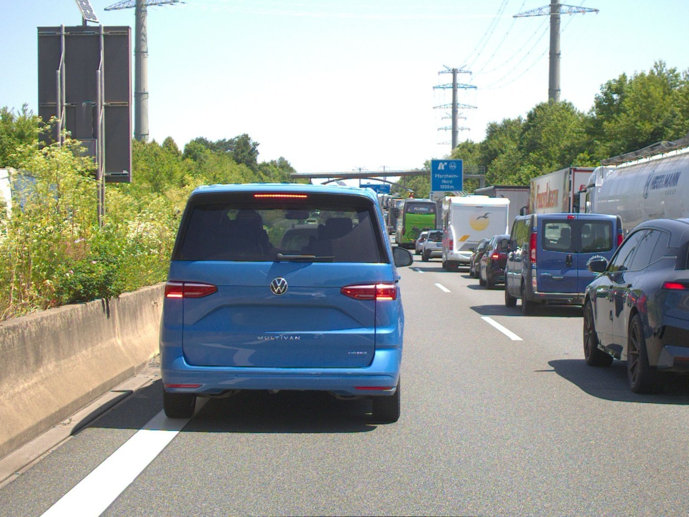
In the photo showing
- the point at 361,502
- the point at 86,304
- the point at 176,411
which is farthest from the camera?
the point at 86,304

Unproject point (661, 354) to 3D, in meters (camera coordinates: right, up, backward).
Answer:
(2.92, -0.88, -13.58)

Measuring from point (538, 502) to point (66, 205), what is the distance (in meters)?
8.13

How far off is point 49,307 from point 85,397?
1.14m

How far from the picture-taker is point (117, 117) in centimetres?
1990

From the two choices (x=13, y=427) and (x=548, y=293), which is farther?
(x=548, y=293)

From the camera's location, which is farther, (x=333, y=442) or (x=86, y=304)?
(x=86, y=304)

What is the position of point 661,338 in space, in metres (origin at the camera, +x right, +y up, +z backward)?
(2.86, -0.72, -13.30)

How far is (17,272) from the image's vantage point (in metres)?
13.1

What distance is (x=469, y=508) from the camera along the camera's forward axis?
27.1 ft

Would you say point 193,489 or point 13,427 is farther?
point 13,427

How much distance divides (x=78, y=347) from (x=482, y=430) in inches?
152

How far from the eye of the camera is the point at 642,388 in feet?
48.1

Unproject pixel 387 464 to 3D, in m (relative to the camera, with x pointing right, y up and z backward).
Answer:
(0.28, -1.34, -9.71)

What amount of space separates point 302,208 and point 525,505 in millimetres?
3576

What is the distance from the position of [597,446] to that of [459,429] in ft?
4.24

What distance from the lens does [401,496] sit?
855 centimetres

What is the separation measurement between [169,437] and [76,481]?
190 centimetres

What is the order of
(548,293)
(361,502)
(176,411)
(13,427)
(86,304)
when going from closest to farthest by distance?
(361,502) < (13,427) < (176,411) < (86,304) < (548,293)

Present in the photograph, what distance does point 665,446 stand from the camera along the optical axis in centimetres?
1071

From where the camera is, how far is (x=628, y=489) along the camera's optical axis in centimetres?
888

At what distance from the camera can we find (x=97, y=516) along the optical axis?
7.84 meters

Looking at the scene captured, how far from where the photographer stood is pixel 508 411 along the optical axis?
12.7 m
